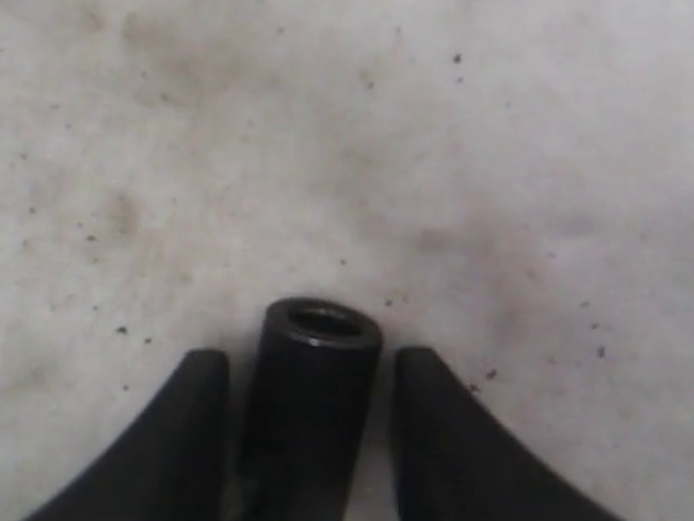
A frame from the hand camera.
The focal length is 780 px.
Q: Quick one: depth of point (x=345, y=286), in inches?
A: Approximately 4.9 in.
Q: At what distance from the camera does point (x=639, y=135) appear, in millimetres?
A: Approximately 120 mm.
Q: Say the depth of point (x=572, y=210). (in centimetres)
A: Approximately 12.2 cm.
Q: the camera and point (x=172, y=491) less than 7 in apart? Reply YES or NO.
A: YES.
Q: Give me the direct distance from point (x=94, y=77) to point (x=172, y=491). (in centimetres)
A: Approximately 6.5 cm.
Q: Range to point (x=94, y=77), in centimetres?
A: Approximately 11.5 cm.
